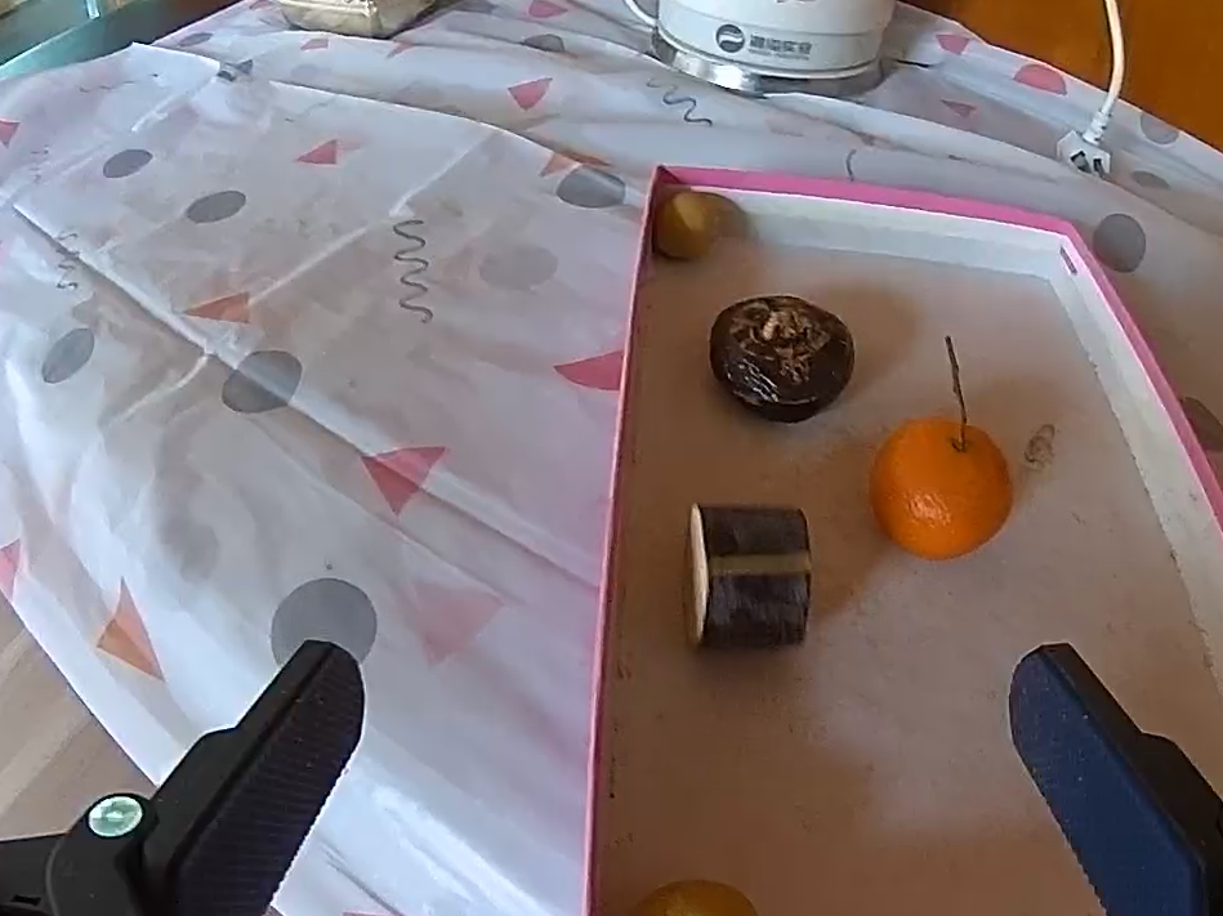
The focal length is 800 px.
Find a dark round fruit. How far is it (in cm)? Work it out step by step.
Pixel: (780, 352)
Opposite edges: (710, 358), (853, 358)
Apparent size = 853 - 710 = 143 px
Physical size ≈ 4.6 cm
Depth = focal length * physical size / apparent size = 800 * 4.6 / 143 = 25.7 cm
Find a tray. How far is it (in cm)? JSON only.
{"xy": [844, 777], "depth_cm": 17.6}
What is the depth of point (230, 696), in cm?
18.4
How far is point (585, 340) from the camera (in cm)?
28.0
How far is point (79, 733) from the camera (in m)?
0.186
